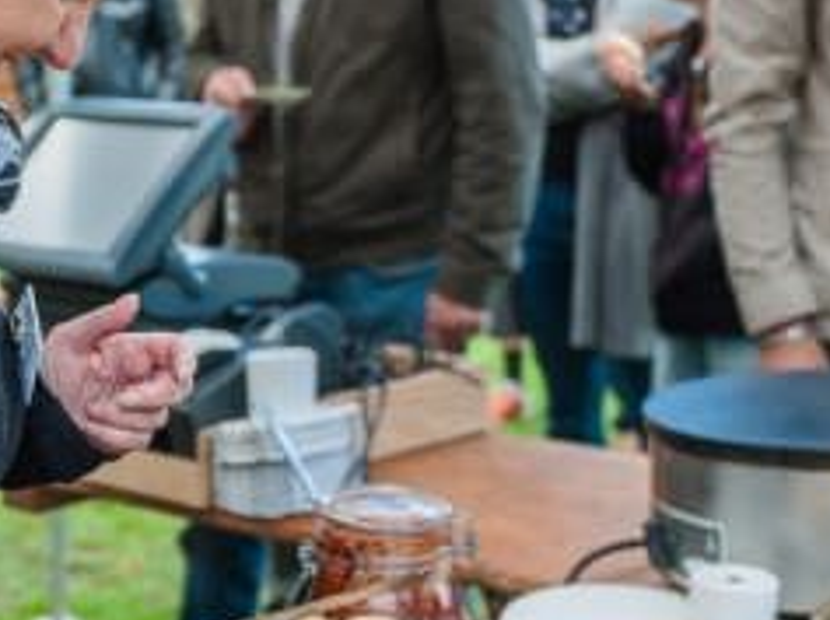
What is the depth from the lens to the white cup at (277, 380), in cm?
254.9
